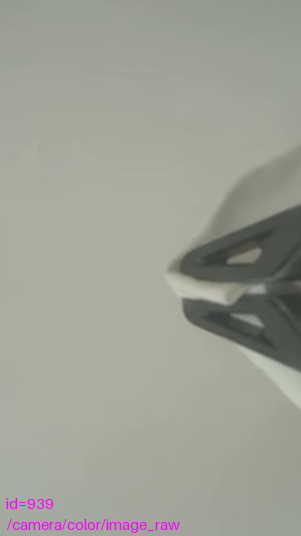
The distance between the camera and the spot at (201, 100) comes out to 43.0 cm.
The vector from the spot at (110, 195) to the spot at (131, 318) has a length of 10.7 cm.
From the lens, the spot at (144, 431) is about 45.4 cm away.
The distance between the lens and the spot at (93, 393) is 44.3 cm.
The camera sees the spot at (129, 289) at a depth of 44.0 cm.
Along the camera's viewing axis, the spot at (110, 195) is 42.9 cm out.
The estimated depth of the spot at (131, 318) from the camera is 44.2 cm.
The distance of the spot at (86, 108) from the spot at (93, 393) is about 24.2 cm.
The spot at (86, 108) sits 41.8 cm from the camera.
